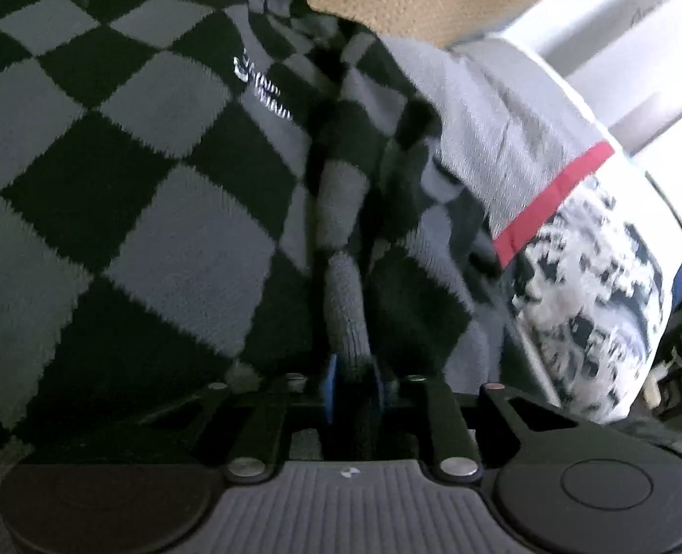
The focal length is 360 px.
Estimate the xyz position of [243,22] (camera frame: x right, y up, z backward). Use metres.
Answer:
(-0.086, 0.216, -0.244)

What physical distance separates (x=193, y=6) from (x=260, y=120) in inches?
4.97

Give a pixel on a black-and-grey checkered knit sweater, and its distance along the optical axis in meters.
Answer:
[130, 180], 0.143 meters

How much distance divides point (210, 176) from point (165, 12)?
16.6 cm

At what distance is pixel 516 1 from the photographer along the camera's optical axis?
1.578 feet

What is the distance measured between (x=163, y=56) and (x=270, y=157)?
103 mm

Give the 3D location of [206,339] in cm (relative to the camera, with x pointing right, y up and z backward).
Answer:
(-5.5, -2.6, -14.0)

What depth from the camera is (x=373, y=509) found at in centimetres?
4.9

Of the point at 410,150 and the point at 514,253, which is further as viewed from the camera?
the point at 514,253

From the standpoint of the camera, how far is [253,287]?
163 millimetres

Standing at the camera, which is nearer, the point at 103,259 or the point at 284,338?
the point at 103,259

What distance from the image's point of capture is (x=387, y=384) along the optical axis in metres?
0.107

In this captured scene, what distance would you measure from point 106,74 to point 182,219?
0.112 meters

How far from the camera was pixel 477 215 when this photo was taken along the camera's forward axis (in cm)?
29.0

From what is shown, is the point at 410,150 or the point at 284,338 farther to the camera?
the point at 410,150

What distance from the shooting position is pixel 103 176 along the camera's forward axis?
0.443 ft

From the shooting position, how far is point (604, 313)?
0.304 metres

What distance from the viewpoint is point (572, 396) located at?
0.320m
